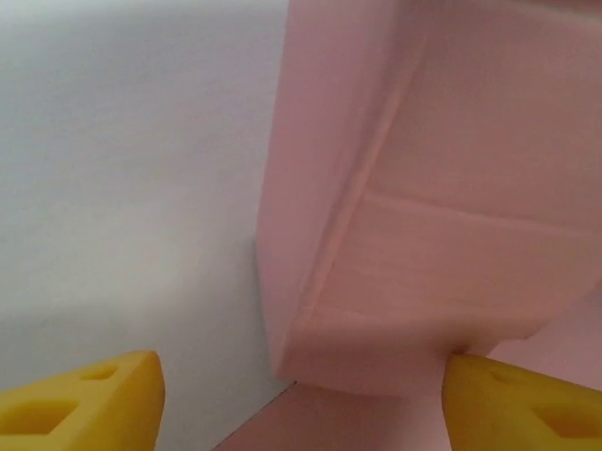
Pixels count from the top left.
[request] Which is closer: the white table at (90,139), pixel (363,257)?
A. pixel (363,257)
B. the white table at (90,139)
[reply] A. pixel (363,257)
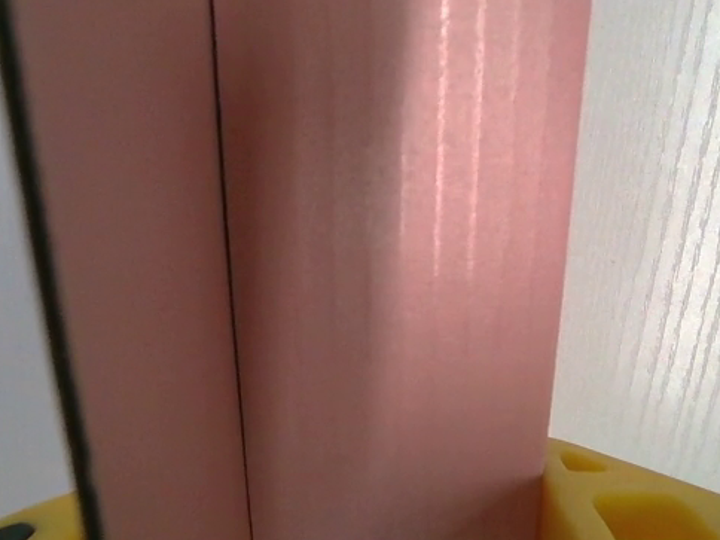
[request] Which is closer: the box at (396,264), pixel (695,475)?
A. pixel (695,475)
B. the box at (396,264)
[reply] B. the box at (396,264)
